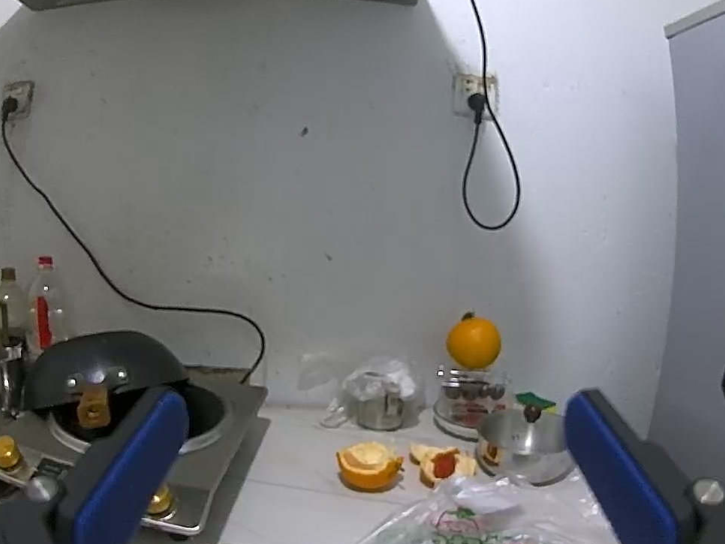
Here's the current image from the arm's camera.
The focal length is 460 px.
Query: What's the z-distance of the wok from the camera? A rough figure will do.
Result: Roughly 0.56 m.
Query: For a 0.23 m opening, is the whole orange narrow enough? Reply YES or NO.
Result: YES
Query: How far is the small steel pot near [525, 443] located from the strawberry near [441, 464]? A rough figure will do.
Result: About 0.13 m.
